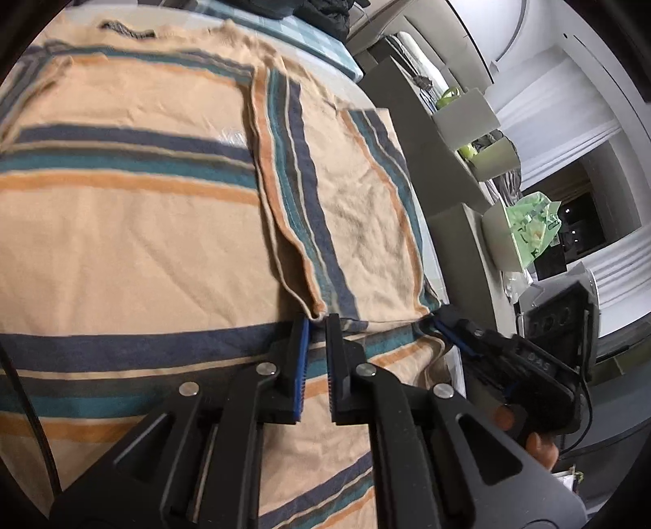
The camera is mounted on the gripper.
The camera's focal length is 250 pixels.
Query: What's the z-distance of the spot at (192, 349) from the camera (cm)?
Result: 9.5 cm from the camera.
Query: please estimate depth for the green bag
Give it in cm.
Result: Close to 25.3 cm.
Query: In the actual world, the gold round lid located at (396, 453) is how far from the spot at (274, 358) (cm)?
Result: I don't see a gold round lid.
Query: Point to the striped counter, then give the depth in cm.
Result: I can't find the striped counter in this picture.
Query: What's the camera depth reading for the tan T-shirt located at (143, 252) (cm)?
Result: Somewhere near 9.3 cm.
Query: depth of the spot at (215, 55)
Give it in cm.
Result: I'd say 15.8 cm.
